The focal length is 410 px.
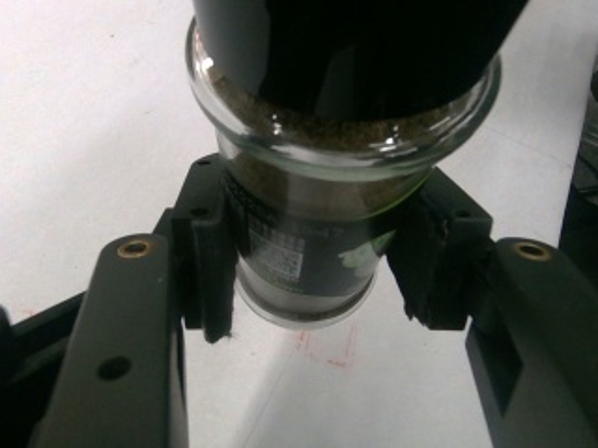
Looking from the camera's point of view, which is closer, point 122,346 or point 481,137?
point 122,346

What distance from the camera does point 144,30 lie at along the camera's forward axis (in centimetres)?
27.7

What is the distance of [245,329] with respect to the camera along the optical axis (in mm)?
192

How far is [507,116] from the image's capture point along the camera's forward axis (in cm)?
28.5

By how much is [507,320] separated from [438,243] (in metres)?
0.021

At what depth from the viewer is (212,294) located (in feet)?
0.282

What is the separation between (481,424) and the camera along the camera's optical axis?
18.8 cm

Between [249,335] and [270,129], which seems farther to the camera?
[249,335]

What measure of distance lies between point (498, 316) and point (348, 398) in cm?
12.5

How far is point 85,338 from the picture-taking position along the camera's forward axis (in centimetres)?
5.6

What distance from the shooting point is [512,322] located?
6.9 cm

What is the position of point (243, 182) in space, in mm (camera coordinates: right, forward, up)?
(-11, 79, 8)

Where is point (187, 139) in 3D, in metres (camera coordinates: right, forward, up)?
(-0.067, 0.239, 0.051)

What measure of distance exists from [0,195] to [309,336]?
177mm

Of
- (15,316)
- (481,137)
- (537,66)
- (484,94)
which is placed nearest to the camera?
(484,94)

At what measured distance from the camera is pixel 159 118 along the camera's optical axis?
0.243m

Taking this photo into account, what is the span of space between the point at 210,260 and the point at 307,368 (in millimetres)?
122

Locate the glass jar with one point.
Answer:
[309,245]
